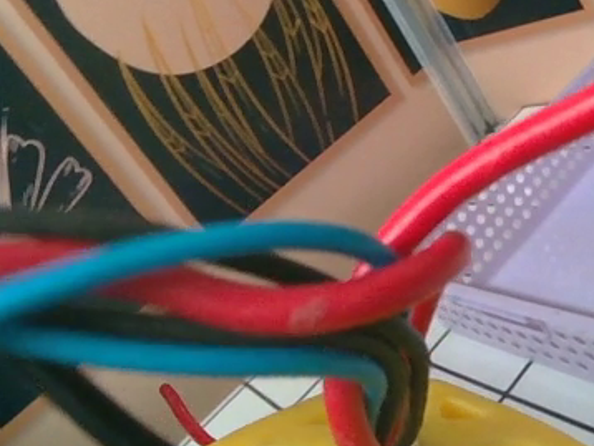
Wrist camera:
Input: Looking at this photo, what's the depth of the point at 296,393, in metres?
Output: 0.628 m.
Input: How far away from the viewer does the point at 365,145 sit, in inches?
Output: Maybe 33.4 in.
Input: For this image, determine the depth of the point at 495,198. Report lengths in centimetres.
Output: About 57.7 cm from the camera.
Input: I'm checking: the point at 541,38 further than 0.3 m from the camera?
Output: yes
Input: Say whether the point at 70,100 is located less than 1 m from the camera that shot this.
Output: yes
